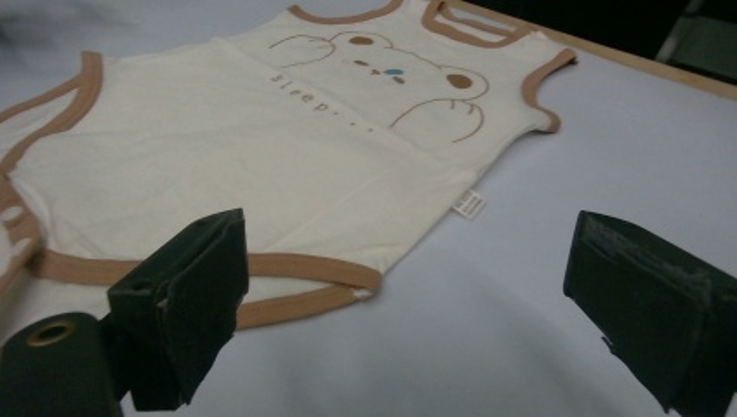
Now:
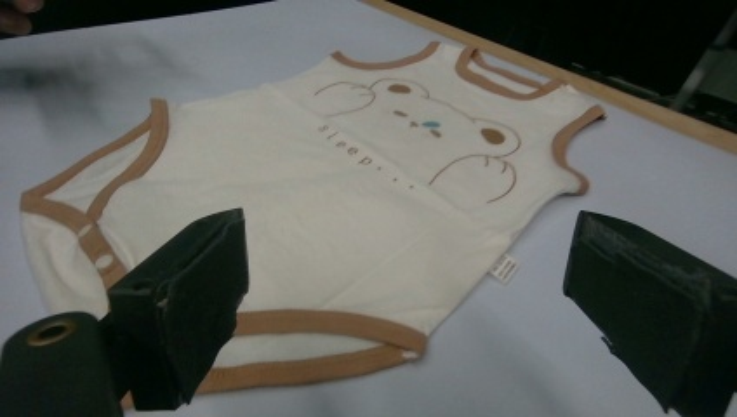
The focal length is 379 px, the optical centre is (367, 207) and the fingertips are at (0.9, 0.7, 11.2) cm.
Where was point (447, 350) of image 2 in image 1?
[405, 287]
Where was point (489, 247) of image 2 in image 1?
[453, 184]
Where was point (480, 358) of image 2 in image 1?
[442, 294]
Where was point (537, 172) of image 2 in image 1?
[506, 113]
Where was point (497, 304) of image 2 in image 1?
[462, 241]
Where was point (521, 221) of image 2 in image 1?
[488, 158]
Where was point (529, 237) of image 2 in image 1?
[496, 173]
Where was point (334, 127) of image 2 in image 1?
[289, 77]
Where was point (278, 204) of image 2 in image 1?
[222, 150]
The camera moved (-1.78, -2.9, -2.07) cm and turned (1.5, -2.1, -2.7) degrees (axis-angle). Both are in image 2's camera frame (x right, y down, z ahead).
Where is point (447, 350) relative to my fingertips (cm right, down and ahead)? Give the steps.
In image 1: (405, 287)
Lens distortion: small
Without the rotation = (405, 287) rotated by (-1.5, 2.1, 2.7) degrees = (415, 300)
Parallax in y = 300 - 350 = -50 px
Pixels from centre = 300 - 207 = 93 px
Depth = (focal length * move down - pixels from centre * move ahead) / parallax = (379 * (-2.9) - 93 * (-2.07)) / (-50) = (-1099.1 - (-192.51)) / (-50) = -906.59 / (-50) = 18.1 cm
Right of the camera = (x - centre x) * depth / focal length = (447 - 367) * 18.1 / 379 = 3.8 cm
Down from the camera = (y - centre y) * depth / focal length = (350 - 207) * 18.1 / 379 = 6.8 cm
From the fingertips = (right, down, depth) - fingertips = (3.8, 6.8, 18.1) - (0.9, 0.7, 11.2) = (2.9, 6.1, 6.9) cm
Between the fingers? no
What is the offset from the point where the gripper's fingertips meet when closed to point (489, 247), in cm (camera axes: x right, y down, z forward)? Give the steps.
In image 1: (453, 184)
Lens distortion: small
Without the rotation = (453, 184) rotated by (-1.5, 2.1, 2.7) degrees = (468, 198)
Parallax in y = 198 - 247 = -49 px
Pixels from centre = 198 - 207 = -9 px
Depth = (focal length * move down - pixels from centre * move ahead) / parallax = (379 * (-2.9) - (-9) * (-2.07)) / (-49) = (-1099.1 - 18.63) / (-49) = -1117.73 / (-49) = 22.8 cm
Right of the camera = (x - centre x) * depth / focal length = (489 - 367) * 22.8 / 379 = 7.3 cm
Down from the camera = (y - centre y) * depth / focal length = (247 - 207) * 22.8 / 379 = 2.4 cm
From the fingertips = (right, down, depth) - fingertips = (7.3, 2.4, 22.8) - (0.9, 0.7, 11.2) = (6.4, 1.7, 11.6) cm
Between the fingers? no
